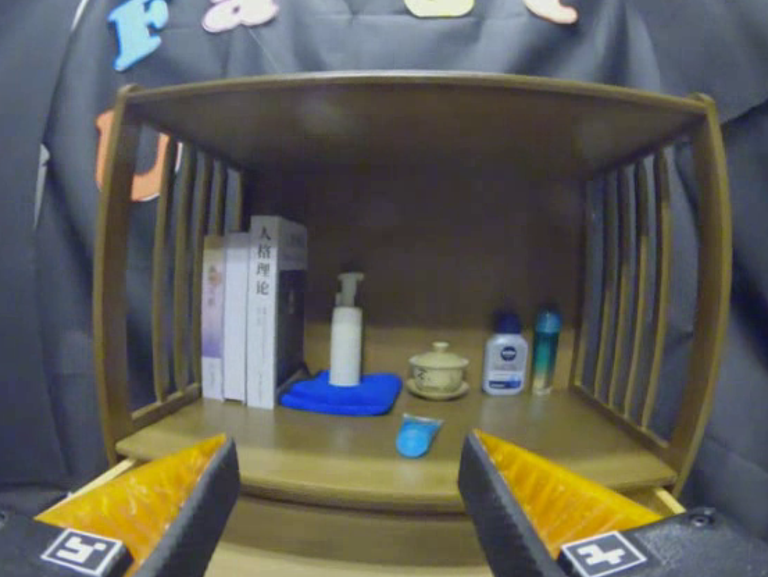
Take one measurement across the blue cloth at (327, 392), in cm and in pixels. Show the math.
True span: about 13.9 cm
Opposite edges: (287, 391), (398, 396)
Span in the image = sqrt((398 - 287)^2 + (396 - 391)^2) = 111 px
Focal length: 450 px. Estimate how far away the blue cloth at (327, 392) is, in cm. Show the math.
Distance from the camera = focal length * true span / span in the image = 450 * 13.9 / 111 = 56.4 cm
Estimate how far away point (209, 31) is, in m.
1.03
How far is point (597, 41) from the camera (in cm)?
93.2
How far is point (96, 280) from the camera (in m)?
0.34
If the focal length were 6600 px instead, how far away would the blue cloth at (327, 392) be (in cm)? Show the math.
Distance from the camera = focal length * true span / span in the image = 6600 * 13.9 / 111 = 826.5 cm
